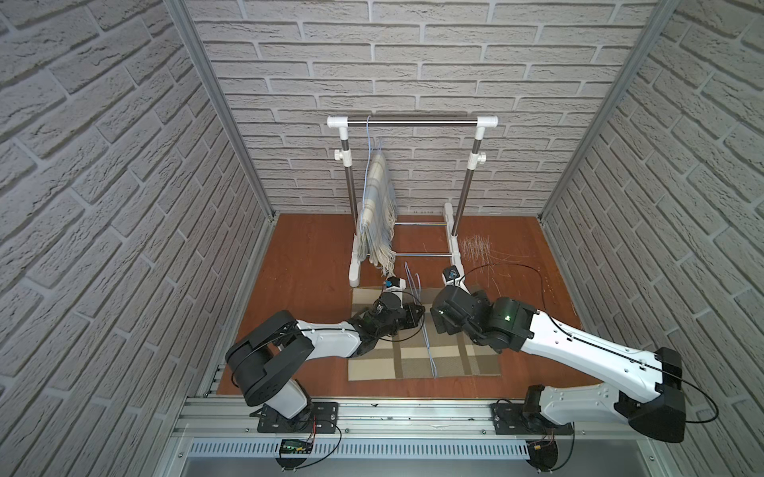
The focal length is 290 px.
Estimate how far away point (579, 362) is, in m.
0.447
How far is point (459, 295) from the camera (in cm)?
53.5
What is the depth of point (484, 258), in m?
1.090
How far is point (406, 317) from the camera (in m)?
0.774
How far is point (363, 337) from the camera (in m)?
0.646
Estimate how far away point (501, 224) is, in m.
1.217
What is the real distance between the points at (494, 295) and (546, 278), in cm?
21.3
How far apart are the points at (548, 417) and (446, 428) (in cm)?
25.3
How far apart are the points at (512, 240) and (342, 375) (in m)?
0.801
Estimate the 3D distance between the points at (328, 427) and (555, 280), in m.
0.871
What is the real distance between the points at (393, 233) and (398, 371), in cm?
51.4
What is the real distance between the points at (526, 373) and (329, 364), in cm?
57.7
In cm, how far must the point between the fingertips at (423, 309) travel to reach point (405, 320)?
11.0
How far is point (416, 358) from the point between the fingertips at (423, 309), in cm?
14.3
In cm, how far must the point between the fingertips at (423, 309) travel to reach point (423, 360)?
14.4
